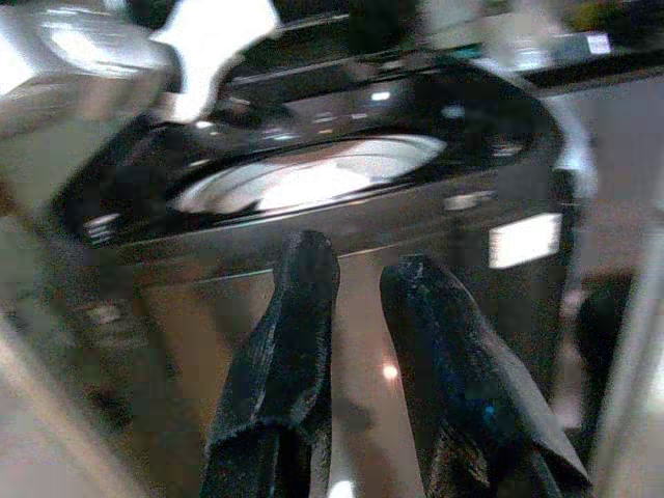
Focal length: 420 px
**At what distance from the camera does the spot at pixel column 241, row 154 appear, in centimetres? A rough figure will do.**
77 cm.

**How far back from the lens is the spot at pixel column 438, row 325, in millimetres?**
68 mm.

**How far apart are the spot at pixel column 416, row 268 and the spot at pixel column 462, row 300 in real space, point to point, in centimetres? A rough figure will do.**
2 cm.

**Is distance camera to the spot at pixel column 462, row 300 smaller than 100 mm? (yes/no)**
Yes.

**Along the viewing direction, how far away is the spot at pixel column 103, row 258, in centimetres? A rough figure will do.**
40 cm.

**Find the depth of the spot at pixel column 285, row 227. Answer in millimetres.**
382 mm.

